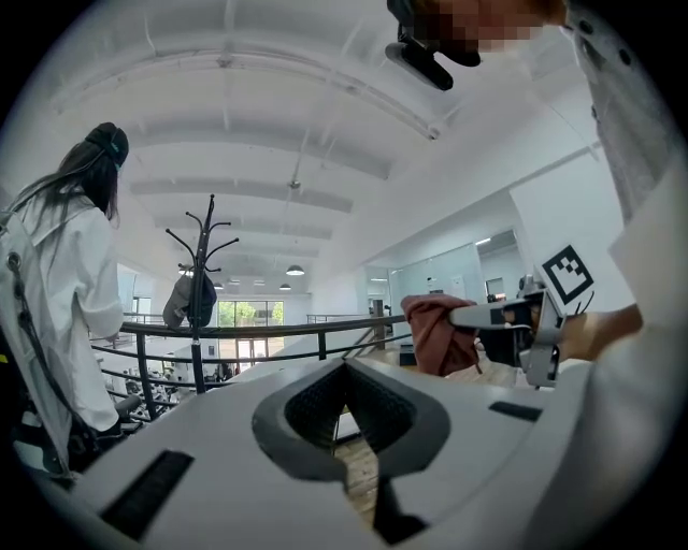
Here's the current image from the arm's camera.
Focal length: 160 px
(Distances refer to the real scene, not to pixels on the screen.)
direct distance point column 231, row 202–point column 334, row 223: 2.98 metres.
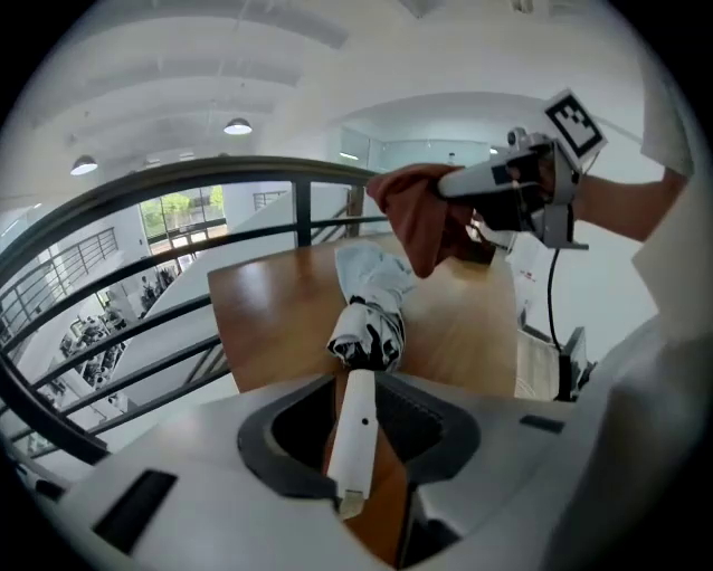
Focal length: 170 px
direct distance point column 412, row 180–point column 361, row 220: 0.68 metres.
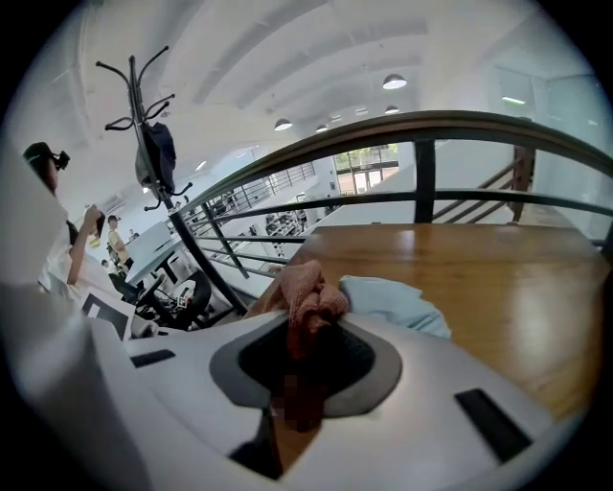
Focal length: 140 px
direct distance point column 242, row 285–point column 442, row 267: 1.48 metres.
